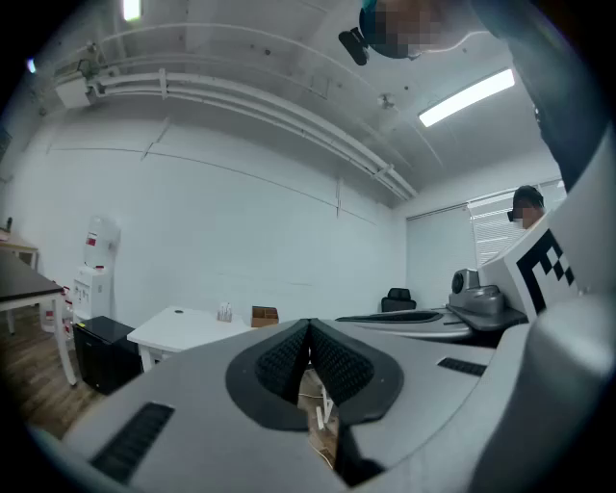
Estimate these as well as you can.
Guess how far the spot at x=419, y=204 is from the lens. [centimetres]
around 213.0 cm

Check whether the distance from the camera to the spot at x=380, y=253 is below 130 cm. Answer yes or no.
no

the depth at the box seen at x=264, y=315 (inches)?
around 41.8 in

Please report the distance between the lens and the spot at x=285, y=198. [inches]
around 64.4 in

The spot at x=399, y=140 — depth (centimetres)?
around 201.1 cm

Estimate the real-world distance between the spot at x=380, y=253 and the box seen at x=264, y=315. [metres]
around 2.048 m

